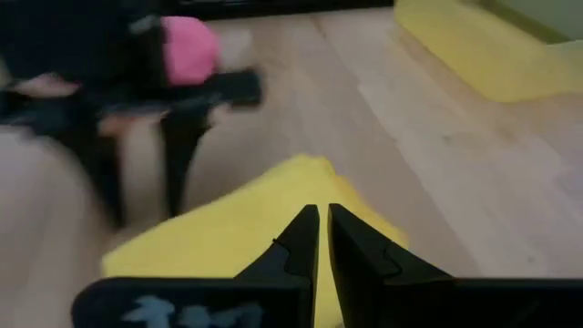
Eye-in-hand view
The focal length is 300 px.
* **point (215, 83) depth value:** 18 centimeters
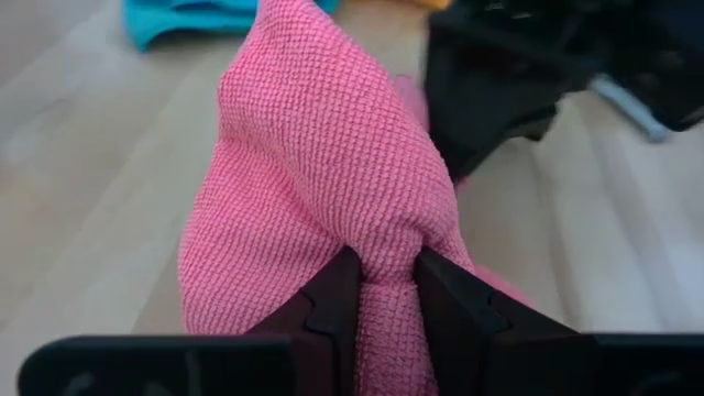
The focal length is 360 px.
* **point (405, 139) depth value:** 10 centimeters
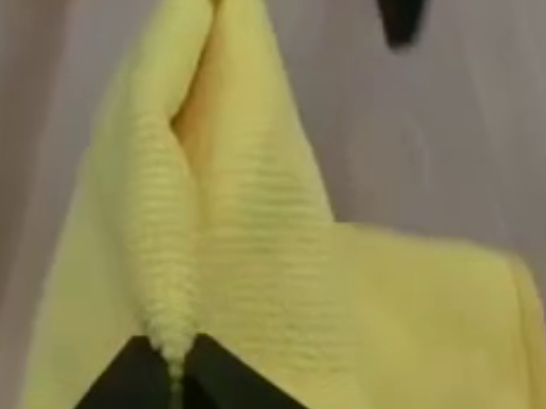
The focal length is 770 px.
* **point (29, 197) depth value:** 22 centimeters
